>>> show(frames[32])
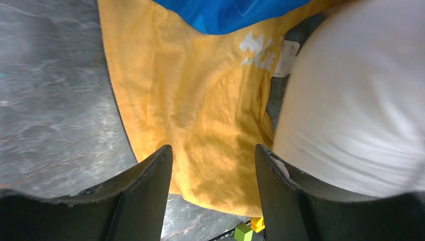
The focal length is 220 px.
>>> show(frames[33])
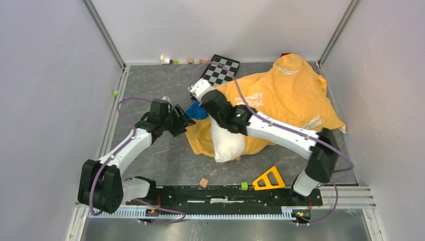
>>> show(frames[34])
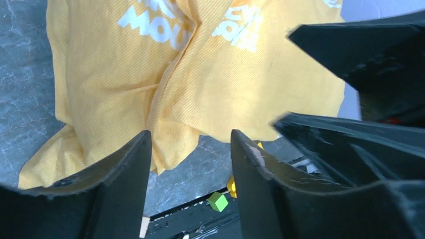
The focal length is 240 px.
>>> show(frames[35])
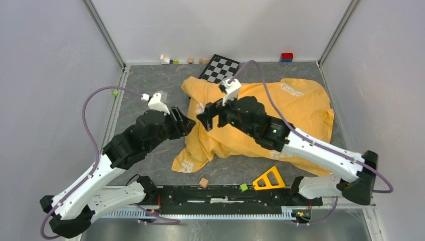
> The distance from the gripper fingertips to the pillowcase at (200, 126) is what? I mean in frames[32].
10 cm.
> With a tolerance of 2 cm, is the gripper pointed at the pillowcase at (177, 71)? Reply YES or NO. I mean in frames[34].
NO.
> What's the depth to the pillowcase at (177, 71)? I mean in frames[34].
25 cm.
